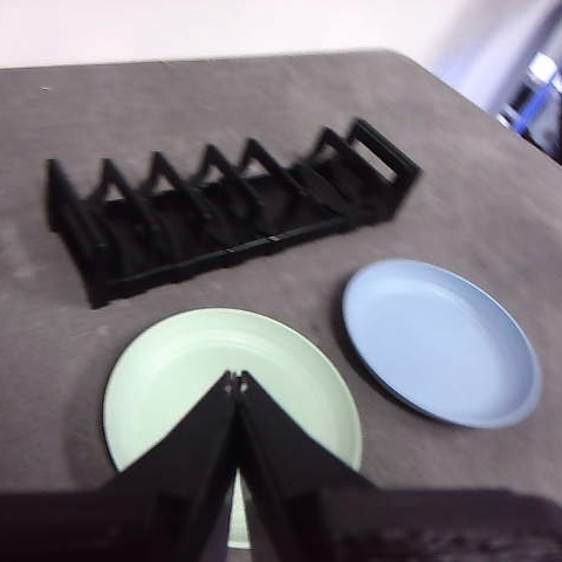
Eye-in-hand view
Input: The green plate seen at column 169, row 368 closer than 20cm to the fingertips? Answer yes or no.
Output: No
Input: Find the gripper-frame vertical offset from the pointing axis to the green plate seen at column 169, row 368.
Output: 15.1cm down
